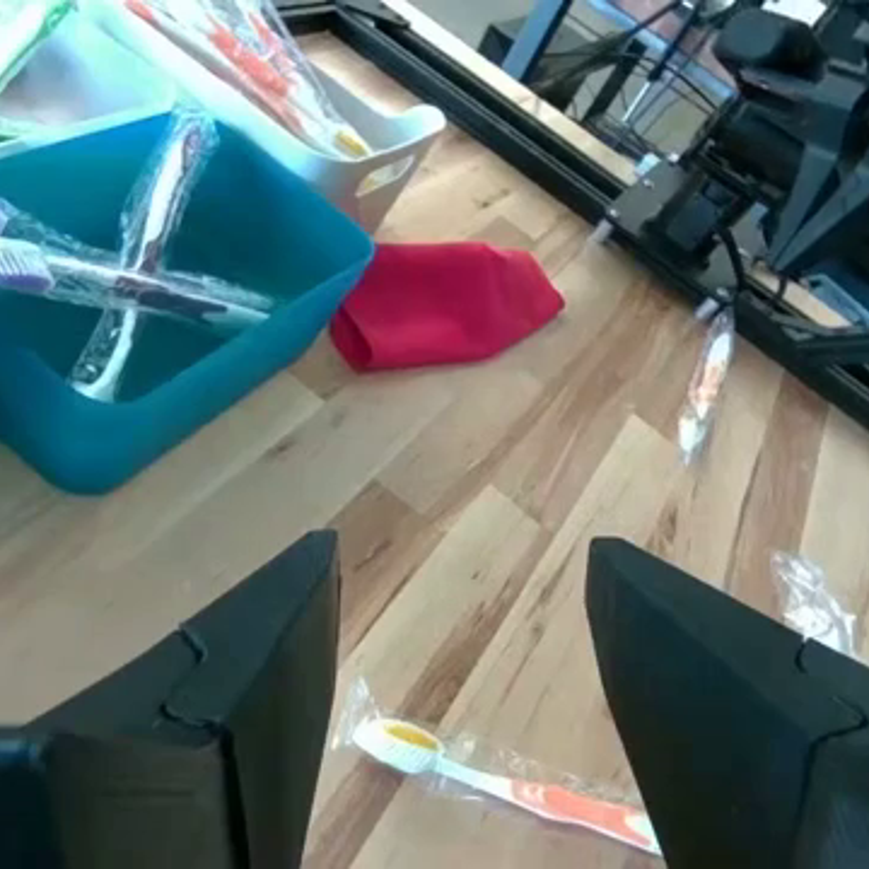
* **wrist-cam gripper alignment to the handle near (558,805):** right by 5.6 cm and down by 18.2 cm
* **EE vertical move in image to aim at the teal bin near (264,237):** up
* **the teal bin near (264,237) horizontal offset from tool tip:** left by 7.7 cm
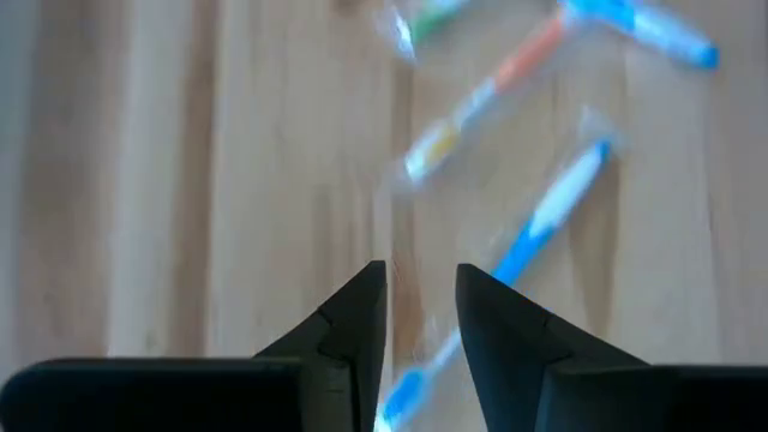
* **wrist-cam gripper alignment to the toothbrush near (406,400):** left by 0.1 cm and down by 8.9 cm
